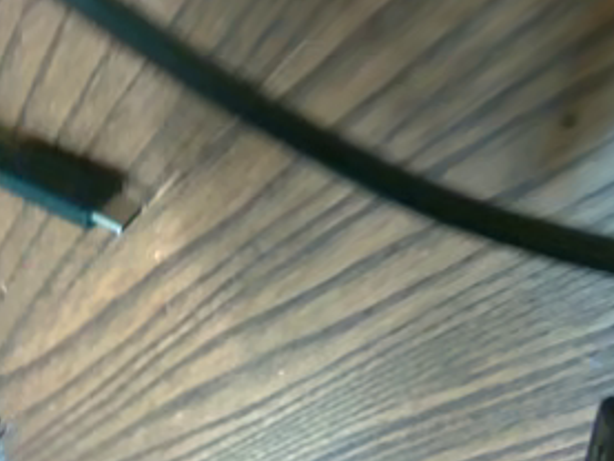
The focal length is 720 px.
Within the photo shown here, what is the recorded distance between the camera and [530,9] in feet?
0.326

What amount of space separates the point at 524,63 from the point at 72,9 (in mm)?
78

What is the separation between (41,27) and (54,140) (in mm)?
26

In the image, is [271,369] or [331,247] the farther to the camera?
[271,369]

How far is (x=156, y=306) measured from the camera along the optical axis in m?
0.169

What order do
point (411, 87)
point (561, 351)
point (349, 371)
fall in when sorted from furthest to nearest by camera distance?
point (349, 371), point (561, 351), point (411, 87)

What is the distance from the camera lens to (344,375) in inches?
6.38

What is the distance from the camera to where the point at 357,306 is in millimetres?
147

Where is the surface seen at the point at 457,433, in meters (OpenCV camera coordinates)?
(0.033, 0.044, 0.161)

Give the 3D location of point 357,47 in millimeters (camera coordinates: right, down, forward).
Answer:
(8, -29, 112)

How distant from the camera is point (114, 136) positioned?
14.1 cm

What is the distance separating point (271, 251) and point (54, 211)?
45 millimetres

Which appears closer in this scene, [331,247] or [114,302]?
[331,247]

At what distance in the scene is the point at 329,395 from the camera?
16.8 centimetres

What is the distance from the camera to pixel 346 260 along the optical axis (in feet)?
0.461

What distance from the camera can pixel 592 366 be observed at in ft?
0.449

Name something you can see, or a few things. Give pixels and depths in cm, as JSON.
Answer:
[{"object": "small plug", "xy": [54, 182], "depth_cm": 14.4}]
